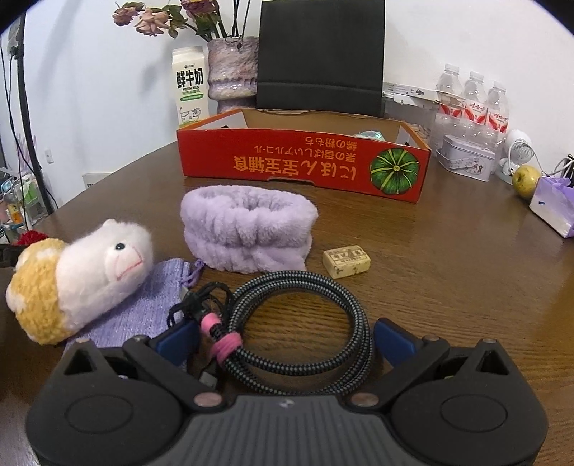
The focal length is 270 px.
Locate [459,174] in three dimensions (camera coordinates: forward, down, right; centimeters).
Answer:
(41.7, -16.1, 32.7)

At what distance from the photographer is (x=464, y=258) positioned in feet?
0.706

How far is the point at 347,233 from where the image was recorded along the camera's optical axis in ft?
0.790

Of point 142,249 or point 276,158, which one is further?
point 276,158

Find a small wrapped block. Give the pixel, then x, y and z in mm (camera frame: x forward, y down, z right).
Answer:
(346,261), at (191, 2, 42)

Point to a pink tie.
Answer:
[224,344]

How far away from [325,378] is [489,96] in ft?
2.130

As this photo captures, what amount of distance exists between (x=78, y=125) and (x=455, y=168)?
133.4 cm

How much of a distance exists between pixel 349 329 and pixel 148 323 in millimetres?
126

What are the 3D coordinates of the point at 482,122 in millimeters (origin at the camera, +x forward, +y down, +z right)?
(404, -291, 417)

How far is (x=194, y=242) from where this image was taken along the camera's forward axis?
0.620 feet

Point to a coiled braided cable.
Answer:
(305, 322)

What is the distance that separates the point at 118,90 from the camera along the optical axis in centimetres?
65.0

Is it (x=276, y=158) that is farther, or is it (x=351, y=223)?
(x=276, y=158)

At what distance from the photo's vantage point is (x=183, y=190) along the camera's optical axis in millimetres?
322

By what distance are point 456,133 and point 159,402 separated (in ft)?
2.073

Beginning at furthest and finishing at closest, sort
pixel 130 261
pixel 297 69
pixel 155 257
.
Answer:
pixel 297 69, pixel 155 257, pixel 130 261

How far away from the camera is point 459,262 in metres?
0.211

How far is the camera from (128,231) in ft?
0.481

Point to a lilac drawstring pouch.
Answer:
(143, 315)

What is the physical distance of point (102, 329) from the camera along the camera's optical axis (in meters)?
0.143
